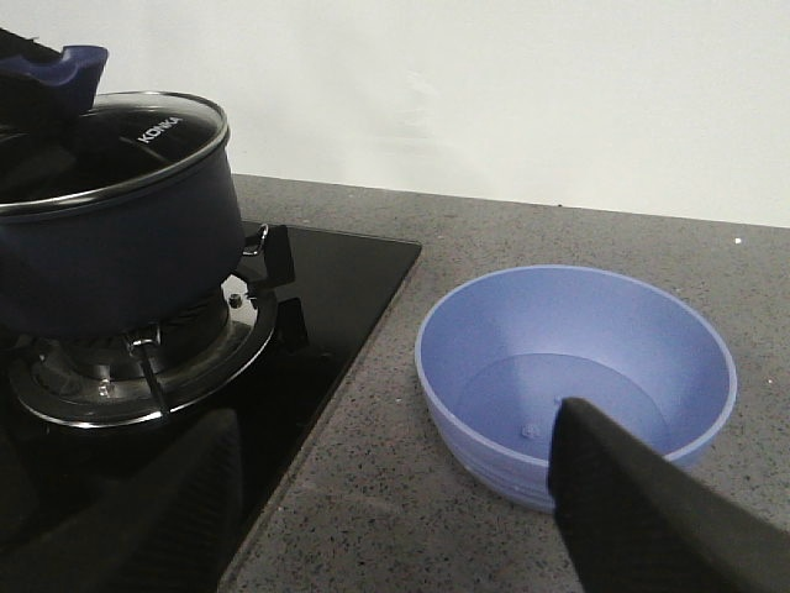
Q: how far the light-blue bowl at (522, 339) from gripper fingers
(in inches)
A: 10.5
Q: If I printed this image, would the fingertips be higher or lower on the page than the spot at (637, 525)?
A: higher
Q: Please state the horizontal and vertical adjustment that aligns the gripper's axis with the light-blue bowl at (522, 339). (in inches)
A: 3.1 right, 3.6 down
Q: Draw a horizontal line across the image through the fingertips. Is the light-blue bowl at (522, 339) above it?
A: yes
